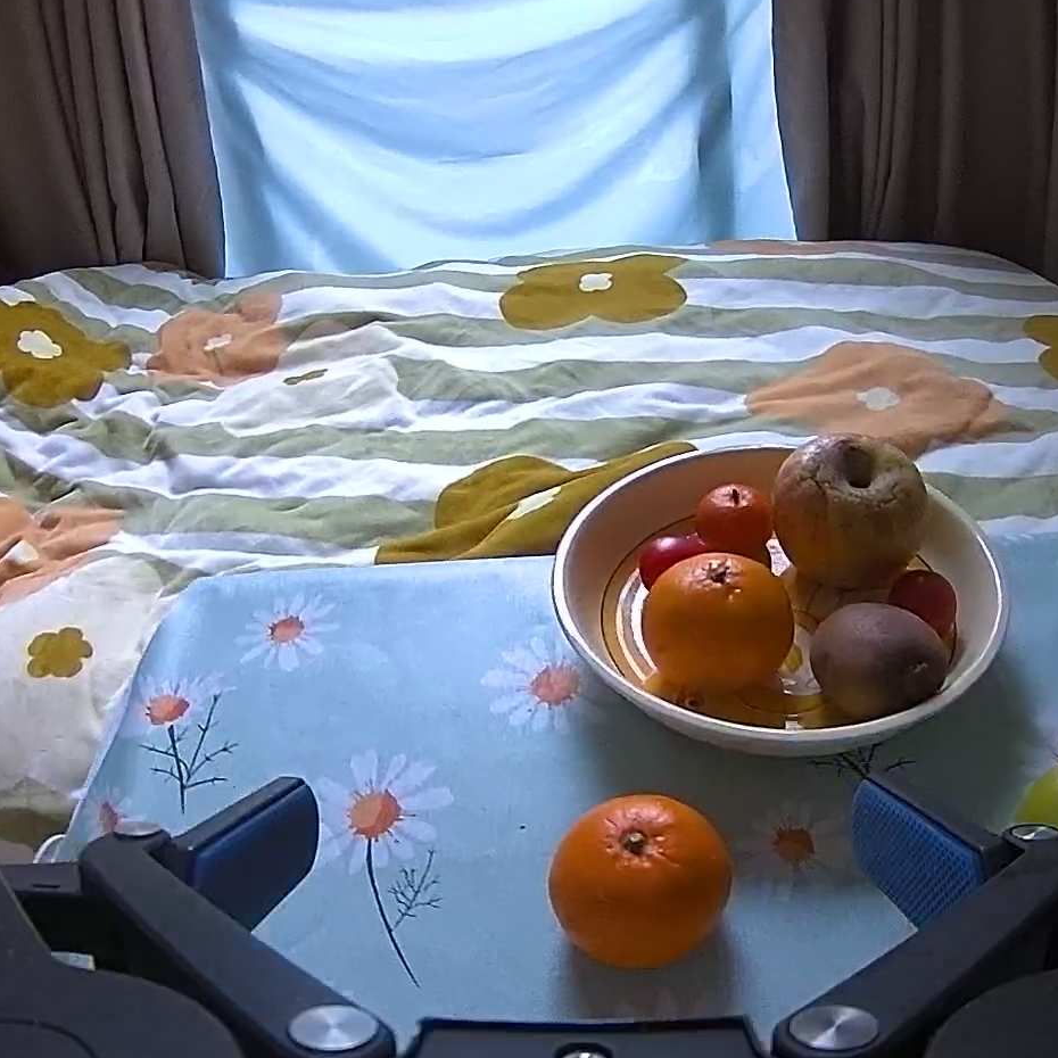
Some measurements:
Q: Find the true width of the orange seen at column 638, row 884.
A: 2.2 in.
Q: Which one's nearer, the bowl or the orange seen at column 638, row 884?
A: The orange.
